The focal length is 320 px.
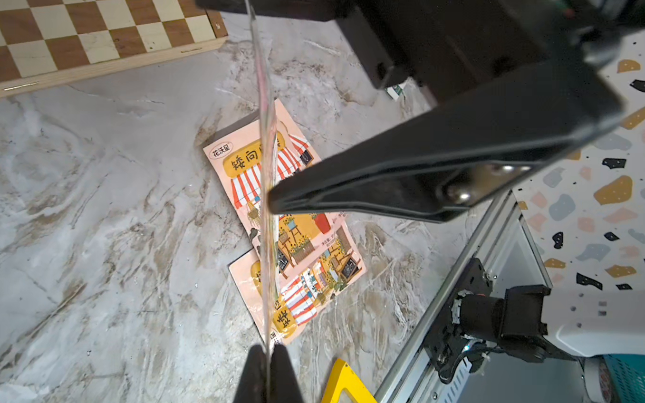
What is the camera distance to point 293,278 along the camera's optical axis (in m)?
0.387

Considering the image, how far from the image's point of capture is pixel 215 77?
1.129 ft

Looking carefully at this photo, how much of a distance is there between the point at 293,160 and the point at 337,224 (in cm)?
10.2

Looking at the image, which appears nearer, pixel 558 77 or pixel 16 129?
pixel 558 77

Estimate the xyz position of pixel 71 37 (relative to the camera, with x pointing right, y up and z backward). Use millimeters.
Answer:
(-212, 130, -233)

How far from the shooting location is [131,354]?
0.888 ft

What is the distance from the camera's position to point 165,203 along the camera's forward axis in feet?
0.975

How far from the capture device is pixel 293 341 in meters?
0.385

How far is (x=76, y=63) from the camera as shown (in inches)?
9.21

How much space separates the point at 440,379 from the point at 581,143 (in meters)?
0.528

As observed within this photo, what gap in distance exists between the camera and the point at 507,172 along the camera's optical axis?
10.4 cm

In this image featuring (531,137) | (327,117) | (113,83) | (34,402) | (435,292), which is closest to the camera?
(531,137)

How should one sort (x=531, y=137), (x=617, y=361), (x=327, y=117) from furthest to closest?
(x=617, y=361), (x=327, y=117), (x=531, y=137)

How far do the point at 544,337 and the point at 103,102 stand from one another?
562 mm

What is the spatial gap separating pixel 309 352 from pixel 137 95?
1.090ft

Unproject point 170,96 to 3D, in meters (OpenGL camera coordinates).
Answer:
(-0.160, 0.103, -0.309)

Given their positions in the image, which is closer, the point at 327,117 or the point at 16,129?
the point at 16,129

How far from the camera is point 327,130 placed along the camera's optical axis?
0.447 metres

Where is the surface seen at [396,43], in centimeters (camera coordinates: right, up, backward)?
(3.2, 6.7, -14.8)

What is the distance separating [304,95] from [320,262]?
0.680ft

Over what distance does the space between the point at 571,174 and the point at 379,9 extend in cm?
70.3

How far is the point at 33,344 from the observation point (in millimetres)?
228

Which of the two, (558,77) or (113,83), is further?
(113,83)
